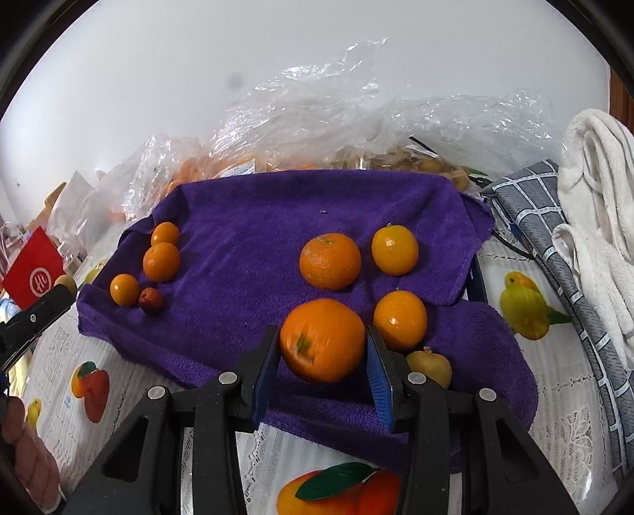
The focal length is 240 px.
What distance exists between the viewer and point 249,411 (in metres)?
0.06

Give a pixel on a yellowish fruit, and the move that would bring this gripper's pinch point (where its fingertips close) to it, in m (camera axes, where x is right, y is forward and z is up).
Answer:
(430, 367), offset (0.050, -0.030, -0.009)

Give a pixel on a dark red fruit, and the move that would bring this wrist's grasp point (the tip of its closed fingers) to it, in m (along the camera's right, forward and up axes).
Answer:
(151, 300), offset (-0.142, 0.035, 0.011)

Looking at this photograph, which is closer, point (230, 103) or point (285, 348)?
point (285, 348)

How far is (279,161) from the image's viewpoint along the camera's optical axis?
25.6 cm

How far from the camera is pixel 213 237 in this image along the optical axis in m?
0.23

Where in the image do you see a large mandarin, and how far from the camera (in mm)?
(322, 340), 95 mm

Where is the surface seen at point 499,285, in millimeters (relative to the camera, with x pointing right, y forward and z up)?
(137, 152, -12)

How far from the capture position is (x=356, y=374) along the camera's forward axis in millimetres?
123

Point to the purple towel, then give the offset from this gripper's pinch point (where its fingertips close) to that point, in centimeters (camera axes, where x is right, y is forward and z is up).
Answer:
(254, 222), offset (-7.0, 11.0, 8.5)

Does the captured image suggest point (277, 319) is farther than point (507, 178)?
No

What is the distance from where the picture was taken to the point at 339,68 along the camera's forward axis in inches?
7.86

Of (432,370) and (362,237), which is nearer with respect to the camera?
(432,370)

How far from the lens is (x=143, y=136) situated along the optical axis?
34.7cm

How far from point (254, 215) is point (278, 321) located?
0.447 feet

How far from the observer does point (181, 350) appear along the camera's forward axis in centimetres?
14.7

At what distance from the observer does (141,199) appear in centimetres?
28.0

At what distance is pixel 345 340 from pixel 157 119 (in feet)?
1.65

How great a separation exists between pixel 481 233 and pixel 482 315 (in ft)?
0.37

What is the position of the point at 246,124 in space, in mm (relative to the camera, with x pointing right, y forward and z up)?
(-100, 273, 193)

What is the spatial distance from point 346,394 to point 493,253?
169 mm
